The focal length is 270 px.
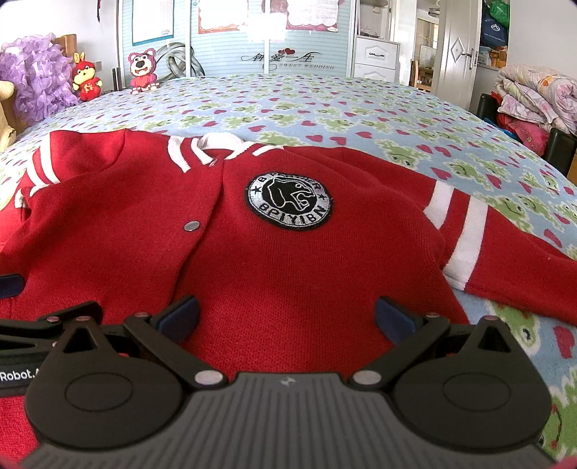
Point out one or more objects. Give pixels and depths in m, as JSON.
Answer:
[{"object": "bed", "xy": [325, 108], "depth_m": 0.569}]

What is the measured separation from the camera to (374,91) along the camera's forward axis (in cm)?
88.0

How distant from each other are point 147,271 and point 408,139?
434mm

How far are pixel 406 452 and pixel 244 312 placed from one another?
111 millimetres

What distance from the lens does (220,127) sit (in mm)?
425

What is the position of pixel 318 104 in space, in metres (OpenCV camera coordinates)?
(0.067, -0.318, 0.601)

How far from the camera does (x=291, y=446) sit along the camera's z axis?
0.120ft

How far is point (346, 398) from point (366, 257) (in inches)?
4.77

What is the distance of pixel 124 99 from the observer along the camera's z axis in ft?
2.911

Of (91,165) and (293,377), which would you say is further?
(91,165)

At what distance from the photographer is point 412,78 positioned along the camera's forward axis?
358.8 cm

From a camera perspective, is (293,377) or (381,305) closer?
(293,377)

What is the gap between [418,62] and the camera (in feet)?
11.806

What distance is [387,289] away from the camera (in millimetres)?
144

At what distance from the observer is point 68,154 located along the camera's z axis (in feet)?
0.698

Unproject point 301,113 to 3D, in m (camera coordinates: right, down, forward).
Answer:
(0.020, -0.247, 0.509)

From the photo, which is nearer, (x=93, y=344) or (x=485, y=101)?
(x=93, y=344)

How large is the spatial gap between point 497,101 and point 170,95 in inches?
67.72
